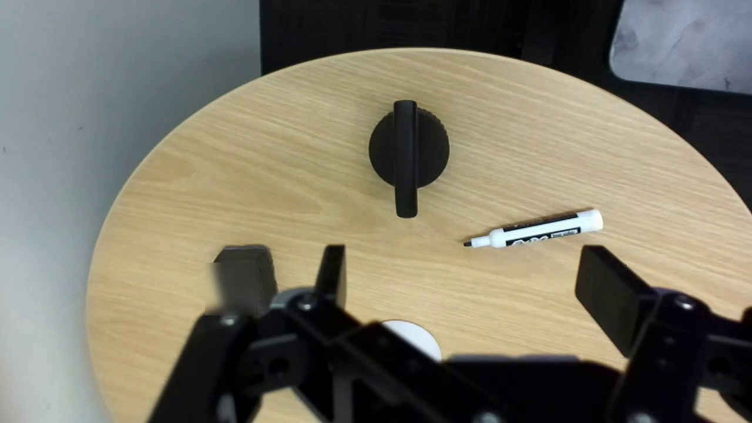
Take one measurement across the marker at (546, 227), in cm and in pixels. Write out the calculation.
Physical span ≈ 11.8 cm
Edge pixels: (463, 242), (602, 218)
Span in the image = √((602 - 463)² + (242 - 218)²) = 141 px
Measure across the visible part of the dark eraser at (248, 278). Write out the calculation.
Physical span ≈ 5.6 cm
Edge pixels: (216, 284), (274, 275)
Span in the image = √((274 - 216)² + (284 - 275)²) = 59 px
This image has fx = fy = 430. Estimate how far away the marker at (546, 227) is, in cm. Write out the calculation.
Depth = focal length · physical span / span in the image = 430 · 11.8 / 141 = 36.0 cm
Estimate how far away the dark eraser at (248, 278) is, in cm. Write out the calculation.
Depth = focal length · physical span / span in the image = 430 · 5.6 / 59 = 40.8 cm
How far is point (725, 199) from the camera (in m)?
0.365
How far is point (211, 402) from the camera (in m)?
0.082
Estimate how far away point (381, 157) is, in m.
0.362
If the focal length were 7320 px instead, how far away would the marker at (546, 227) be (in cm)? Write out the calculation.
Depth = focal length · physical span / span in the image = 7320 · 11.8 / 141 = 612.6 cm
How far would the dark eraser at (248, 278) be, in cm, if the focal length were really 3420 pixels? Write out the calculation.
Depth = focal length · physical span / span in the image = 3420 · 5.6 / 59 = 324.6 cm
